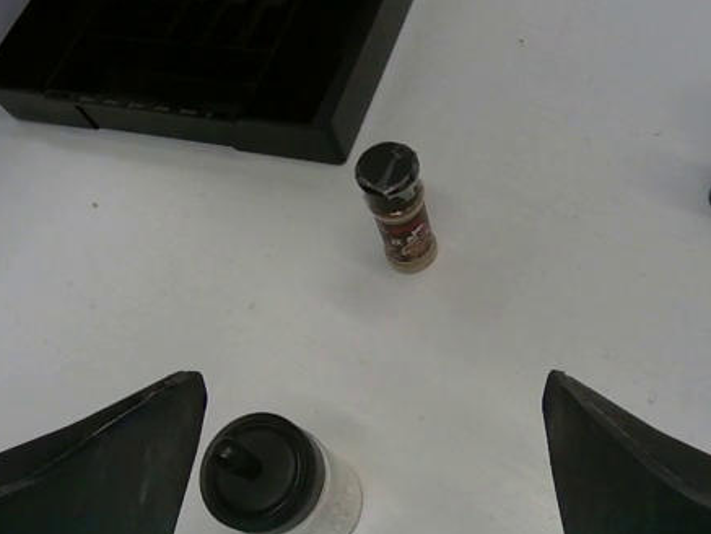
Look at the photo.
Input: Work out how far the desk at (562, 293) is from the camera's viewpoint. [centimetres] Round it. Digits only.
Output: 45
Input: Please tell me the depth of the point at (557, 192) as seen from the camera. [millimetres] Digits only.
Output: 488
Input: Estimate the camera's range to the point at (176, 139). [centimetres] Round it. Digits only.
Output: 61
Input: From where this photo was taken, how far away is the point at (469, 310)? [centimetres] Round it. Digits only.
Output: 46
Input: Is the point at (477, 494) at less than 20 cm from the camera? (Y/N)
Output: N
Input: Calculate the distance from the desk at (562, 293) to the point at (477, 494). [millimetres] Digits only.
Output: 154
